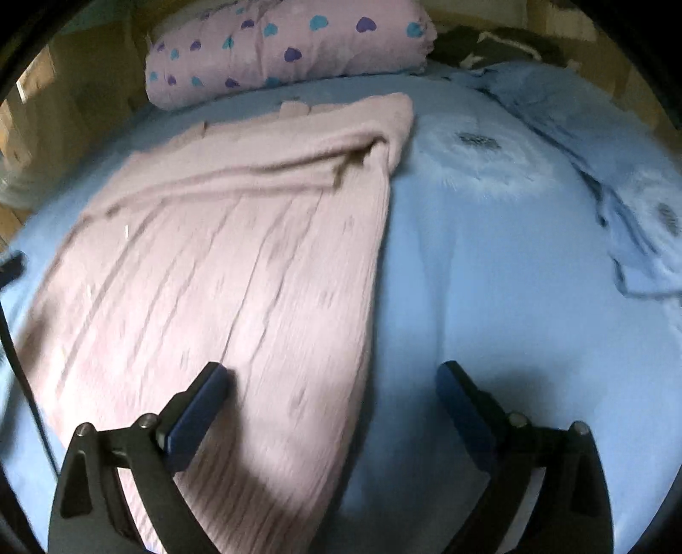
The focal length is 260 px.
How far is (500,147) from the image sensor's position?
0.203 meters

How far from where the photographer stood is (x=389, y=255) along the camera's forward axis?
14.5 centimetres

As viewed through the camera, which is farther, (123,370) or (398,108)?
(398,108)

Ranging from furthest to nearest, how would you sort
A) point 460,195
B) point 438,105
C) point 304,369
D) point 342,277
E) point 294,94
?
point 294,94, point 438,105, point 460,195, point 342,277, point 304,369

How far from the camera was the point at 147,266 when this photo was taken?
162mm

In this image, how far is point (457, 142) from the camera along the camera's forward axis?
0.214m

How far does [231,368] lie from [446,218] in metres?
0.153

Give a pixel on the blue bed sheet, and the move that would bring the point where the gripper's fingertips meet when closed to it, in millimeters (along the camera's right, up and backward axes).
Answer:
(490, 256), offset (93, 57, -3)

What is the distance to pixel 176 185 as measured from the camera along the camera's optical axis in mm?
213

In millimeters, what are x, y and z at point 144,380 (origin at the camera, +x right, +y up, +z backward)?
(-103, -49, -112)

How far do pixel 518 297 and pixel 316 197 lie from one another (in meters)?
0.140

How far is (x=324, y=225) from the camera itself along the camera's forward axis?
150mm

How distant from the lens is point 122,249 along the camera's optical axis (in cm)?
18.3

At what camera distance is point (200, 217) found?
183 millimetres

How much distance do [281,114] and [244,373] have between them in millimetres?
349

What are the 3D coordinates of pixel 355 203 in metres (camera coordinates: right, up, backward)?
(0.015, 0.055, -0.155)

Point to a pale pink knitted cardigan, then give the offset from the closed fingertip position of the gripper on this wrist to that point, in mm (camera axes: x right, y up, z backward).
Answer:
(239,256), offset (-56, 58, -20)

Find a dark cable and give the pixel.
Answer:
[21,381]

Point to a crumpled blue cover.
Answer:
(618,192)

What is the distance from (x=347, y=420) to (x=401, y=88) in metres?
0.530

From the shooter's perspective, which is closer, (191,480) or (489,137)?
(191,480)
